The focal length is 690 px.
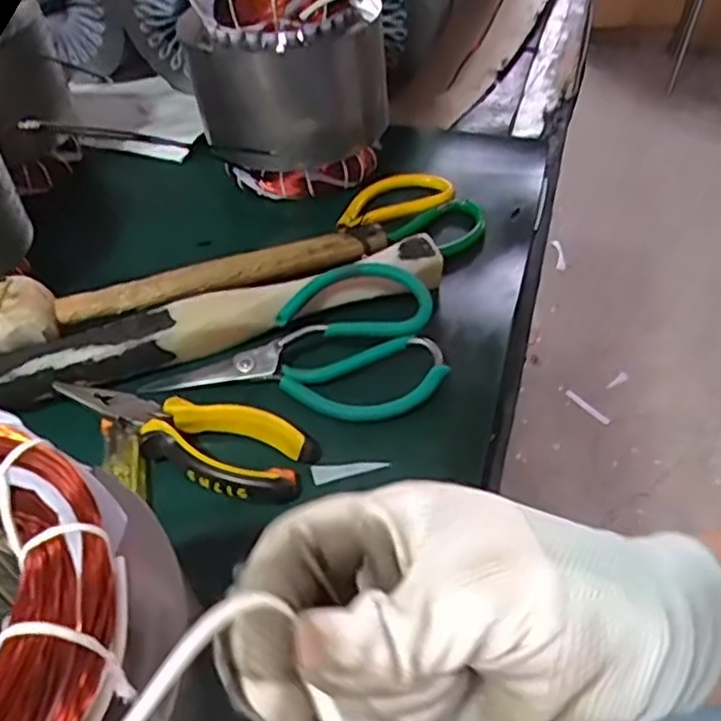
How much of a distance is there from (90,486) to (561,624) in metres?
0.130

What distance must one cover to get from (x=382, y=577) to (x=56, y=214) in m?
0.507

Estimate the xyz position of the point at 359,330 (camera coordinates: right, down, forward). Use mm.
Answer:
(0, -19, 434)

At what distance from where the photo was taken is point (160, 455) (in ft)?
1.277

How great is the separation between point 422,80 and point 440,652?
64.1 cm

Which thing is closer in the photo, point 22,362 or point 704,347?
point 22,362

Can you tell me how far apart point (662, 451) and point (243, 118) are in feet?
3.751

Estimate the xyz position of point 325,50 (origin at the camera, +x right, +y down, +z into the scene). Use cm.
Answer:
(-2.5, -22.9, 52.5)

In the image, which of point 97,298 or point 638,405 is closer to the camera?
point 97,298

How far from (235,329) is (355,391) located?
0.090 metres

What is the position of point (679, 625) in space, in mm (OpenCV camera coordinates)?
(96, 79, 199)

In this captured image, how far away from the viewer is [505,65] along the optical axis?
79.6 cm

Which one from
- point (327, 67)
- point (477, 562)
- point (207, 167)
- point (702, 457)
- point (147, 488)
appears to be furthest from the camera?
point (702, 457)

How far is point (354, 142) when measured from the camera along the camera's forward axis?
581 millimetres

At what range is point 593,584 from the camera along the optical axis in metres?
0.188

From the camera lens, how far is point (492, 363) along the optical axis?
0.446 m

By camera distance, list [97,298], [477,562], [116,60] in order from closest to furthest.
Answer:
[477,562] → [97,298] → [116,60]

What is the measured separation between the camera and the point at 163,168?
642 mm

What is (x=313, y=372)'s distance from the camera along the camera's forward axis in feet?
1.411

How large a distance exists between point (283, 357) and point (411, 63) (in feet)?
1.310

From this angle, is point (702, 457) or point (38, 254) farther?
point (702, 457)

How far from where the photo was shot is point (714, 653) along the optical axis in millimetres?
209

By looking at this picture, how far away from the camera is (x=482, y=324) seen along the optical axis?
0.468m
